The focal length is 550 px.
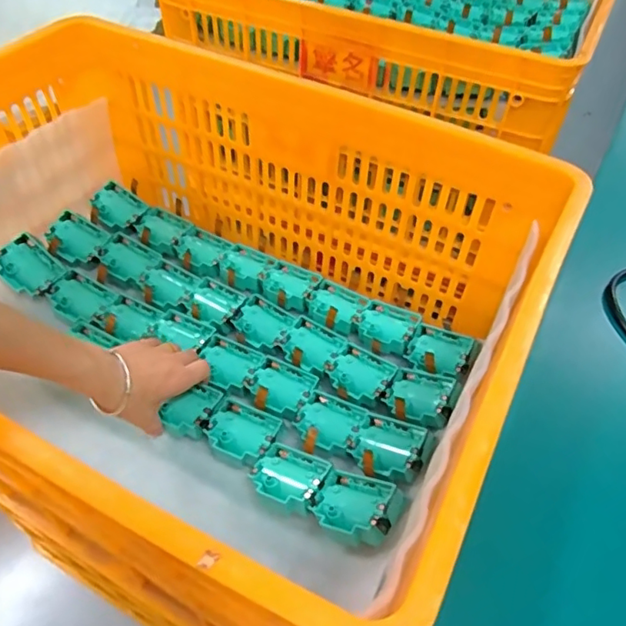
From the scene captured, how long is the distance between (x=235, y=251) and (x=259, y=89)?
0.827 ft

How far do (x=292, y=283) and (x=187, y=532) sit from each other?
49.8 cm

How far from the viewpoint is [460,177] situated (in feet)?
1.883

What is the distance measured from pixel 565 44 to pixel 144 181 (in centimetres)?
65.2

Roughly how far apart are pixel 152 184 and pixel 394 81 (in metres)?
0.393

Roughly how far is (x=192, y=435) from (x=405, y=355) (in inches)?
11.02

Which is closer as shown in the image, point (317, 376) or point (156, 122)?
point (317, 376)

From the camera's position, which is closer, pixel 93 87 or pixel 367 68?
pixel 93 87

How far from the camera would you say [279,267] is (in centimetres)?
79.4

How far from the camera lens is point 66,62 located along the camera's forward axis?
0.683 m

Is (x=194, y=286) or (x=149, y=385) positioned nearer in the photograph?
(x=149, y=385)

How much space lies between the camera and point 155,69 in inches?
27.56

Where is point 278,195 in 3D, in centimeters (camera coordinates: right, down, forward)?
(-4.7, -15.7, 73.7)

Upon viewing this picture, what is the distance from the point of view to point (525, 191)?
21.23 inches

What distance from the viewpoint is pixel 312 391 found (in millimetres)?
663

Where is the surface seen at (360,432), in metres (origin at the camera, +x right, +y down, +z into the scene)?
(0.053, 0.134, 0.614)

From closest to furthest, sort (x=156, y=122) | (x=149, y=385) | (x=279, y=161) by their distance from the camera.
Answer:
(x=149, y=385)
(x=279, y=161)
(x=156, y=122)

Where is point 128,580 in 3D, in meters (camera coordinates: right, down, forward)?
(-0.218, 0.315, 0.648)

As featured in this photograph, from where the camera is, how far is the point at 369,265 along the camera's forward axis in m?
0.744

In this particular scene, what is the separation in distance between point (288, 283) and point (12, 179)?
0.371 meters

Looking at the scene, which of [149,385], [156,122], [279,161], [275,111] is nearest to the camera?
[149,385]

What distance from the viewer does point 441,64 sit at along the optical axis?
731 millimetres

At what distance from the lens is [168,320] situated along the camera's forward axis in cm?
72.3
